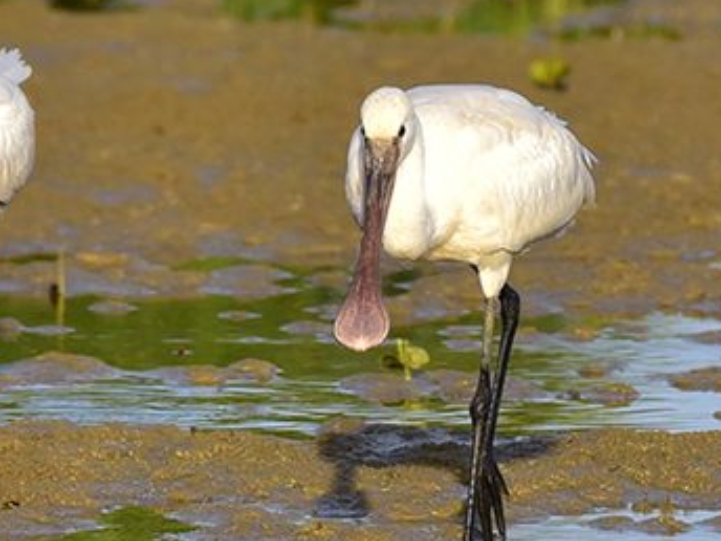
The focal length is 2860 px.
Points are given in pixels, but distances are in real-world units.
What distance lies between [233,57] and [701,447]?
813cm

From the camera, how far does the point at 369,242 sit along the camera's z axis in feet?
28.5

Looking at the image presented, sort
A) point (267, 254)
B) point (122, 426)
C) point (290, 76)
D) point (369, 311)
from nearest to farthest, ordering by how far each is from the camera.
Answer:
point (369, 311), point (122, 426), point (267, 254), point (290, 76)

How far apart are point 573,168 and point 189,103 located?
7456 millimetres

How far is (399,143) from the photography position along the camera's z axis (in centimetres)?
875

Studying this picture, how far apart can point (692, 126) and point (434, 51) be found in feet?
7.10

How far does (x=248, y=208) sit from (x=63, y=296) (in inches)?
75.3

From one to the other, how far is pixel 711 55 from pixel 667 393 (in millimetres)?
7074

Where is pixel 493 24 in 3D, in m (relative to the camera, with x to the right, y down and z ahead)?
(0.89, -1.65, 19.27)

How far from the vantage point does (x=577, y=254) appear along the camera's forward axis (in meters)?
14.0

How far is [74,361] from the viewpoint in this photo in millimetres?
11913

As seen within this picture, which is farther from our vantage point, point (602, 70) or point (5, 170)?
point (602, 70)

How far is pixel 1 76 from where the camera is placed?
11.5 m

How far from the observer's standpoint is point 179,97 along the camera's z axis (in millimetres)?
17141

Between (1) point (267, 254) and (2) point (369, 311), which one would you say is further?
(1) point (267, 254)

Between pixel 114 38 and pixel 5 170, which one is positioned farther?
pixel 114 38

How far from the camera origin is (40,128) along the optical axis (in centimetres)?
1645

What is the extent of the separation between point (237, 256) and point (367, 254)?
17.7 ft

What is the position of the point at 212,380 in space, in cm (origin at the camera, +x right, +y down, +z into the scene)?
(-60, 45, 1170)

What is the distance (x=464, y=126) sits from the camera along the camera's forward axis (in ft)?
30.3

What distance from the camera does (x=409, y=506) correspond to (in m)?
9.82

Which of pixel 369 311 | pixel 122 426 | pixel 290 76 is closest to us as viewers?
pixel 369 311

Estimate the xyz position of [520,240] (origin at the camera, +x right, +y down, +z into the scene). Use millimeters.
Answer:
(531, -101, 9513)
